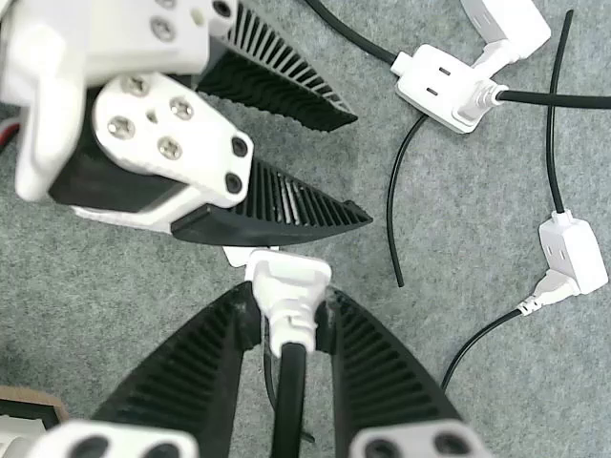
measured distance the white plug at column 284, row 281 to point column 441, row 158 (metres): 0.187
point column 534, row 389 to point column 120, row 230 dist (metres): 0.309
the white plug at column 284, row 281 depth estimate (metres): 0.115
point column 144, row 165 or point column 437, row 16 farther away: point column 437, row 16
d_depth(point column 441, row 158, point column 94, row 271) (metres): 0.045
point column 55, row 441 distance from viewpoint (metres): 0.065
